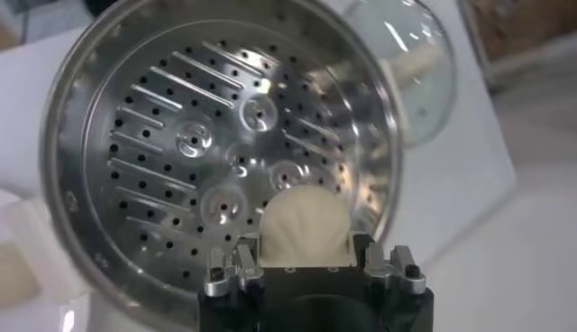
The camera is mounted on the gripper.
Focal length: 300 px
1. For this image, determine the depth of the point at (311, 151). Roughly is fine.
34 centimeters
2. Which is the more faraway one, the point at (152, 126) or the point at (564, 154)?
the point at (564, 154)
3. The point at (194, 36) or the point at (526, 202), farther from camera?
the point at (526, 202)
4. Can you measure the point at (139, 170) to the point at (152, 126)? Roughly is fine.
4 centimeters
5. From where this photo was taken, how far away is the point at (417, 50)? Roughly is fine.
58 centimeters
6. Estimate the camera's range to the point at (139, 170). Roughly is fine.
28 centimeters
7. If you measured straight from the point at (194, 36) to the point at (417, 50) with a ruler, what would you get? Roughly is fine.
46 centimeters
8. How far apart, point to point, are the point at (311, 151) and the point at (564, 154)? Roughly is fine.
75 centimeters
